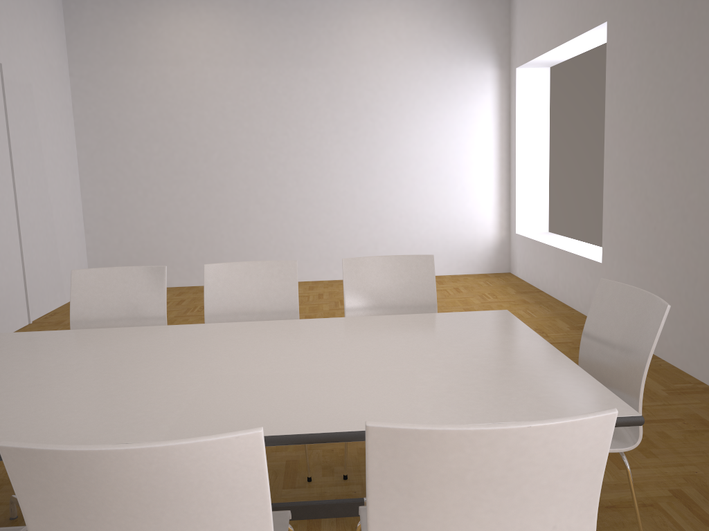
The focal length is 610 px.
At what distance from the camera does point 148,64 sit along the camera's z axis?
7151 millimetres

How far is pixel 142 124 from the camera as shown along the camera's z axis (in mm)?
7242

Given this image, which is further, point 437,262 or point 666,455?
point 437,262

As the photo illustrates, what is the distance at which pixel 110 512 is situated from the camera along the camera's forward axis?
1148 millimetres

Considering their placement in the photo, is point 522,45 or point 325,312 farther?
point 522,45

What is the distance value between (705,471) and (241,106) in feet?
19.8

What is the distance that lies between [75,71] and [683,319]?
22.0ft

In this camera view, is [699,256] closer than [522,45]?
Yes

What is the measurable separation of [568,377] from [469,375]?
0.30 metres

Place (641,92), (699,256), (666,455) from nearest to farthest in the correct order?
(666,455)
(699,256)
(641,92)

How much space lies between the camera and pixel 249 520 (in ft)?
3.94

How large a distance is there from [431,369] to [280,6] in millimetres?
6160

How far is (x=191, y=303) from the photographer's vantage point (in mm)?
6532

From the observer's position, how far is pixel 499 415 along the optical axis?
1638mm

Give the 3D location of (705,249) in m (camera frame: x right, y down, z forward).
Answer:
(2.11, -0.02, 3.70)

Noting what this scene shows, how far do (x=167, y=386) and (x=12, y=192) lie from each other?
15.2ft

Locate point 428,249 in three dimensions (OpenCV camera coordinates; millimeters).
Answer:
(923, -34, 7616)

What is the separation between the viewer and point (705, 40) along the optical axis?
361 cm

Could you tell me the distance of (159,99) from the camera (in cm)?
721

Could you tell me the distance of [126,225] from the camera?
7394 mm

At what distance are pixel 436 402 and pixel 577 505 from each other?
562mm

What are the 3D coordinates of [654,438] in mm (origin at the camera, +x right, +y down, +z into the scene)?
(1491, 925, 3049)

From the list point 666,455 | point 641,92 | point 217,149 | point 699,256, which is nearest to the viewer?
point 666,455
